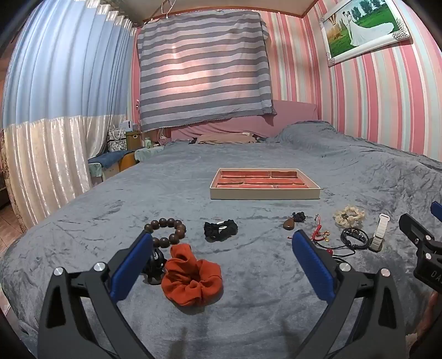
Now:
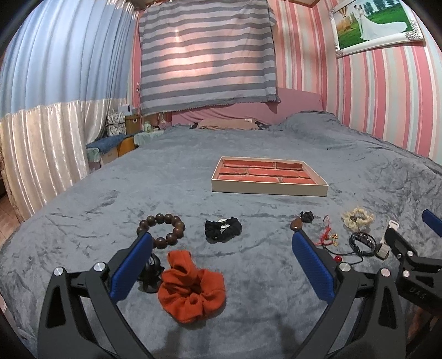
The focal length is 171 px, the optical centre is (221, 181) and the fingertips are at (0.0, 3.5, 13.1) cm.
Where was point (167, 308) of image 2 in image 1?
[169, 295]
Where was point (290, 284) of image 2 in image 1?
[282, 274]
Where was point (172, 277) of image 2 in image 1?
[174, 265]
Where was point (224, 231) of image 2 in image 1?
[222, 232]
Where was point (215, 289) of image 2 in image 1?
[212, 275]
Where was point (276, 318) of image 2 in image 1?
[270, 304]
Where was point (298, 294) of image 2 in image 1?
[290, 282]
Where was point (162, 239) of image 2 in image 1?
[165, 239]
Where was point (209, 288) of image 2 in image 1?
[207, 276]
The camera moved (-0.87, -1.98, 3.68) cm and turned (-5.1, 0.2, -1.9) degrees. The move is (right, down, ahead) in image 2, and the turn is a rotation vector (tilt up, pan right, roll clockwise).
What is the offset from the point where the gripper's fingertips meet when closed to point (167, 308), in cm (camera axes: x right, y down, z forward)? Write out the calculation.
In image 1: (169, 295)
Lens distortion: too large to triangulate
Depth by eye ≈ 14.7 cm
Right of the camera ≈ -6.1 cm
Down from the camera ≈ 14.5 cm
Offset = (right, down, depth) - fingertips = (-6.1, 14.5, 14.7) - (0.0, 3.5, 13.1) = (-6.1, 11.0, 1.6) cm
Would the fingertips close on that exact spot? no
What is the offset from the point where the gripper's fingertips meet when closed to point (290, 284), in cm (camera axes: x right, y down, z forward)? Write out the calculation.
In image 1: (282, 274)
Lens distortion: too large to triangulate
Depth by eye ≈ 18.8 cm
Right of the camera ≈ 9.4 cm
Down from the camera ≈ 14.2 cm
Offset = (right, down, depth) - fingertips = (9.4, 14.2, 18.8) - (0.0, 3.5, 13.1) = (9.4, 10.7, 5.7) cm
Would the fingertips close on that exact spot? no
